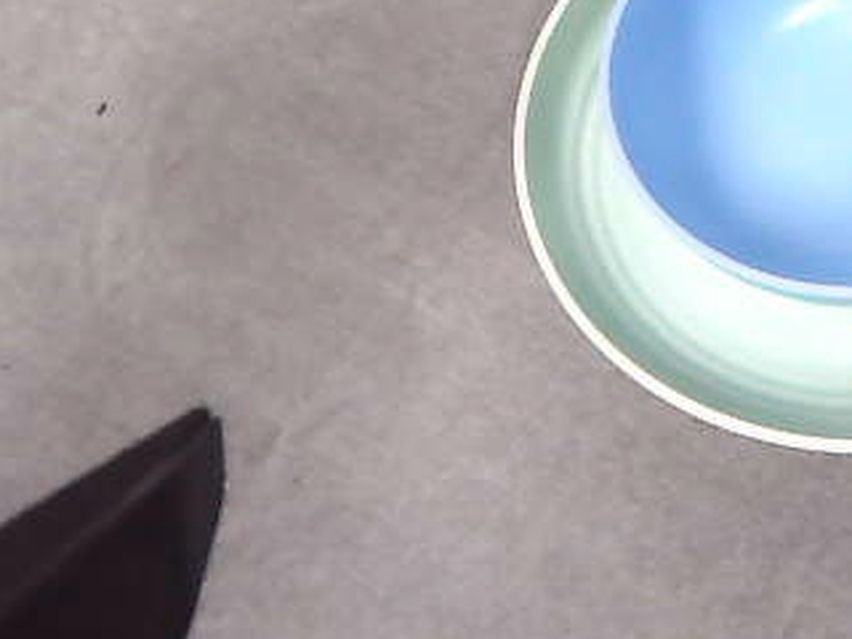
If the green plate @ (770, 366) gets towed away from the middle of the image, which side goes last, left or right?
left
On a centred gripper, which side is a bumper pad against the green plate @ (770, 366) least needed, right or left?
left
